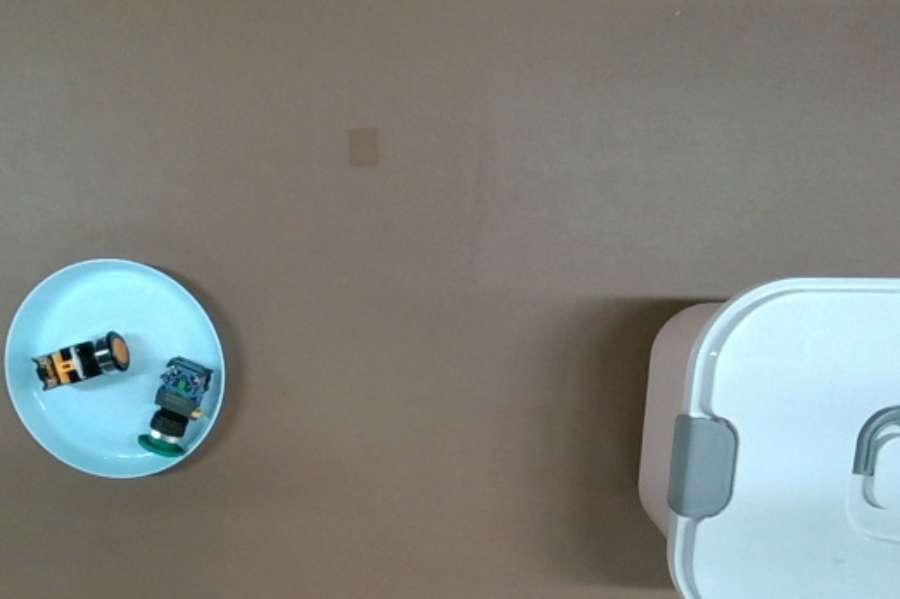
Grasp planning: width of the blue plate at (68, 437)?

187 millimetres

Please give distance of the orange switch at (82, 358) from the blue plate at (68, 437).

86 millimetres

Quick one: depth of the blue plate at (68, 437)?

577 millimetres

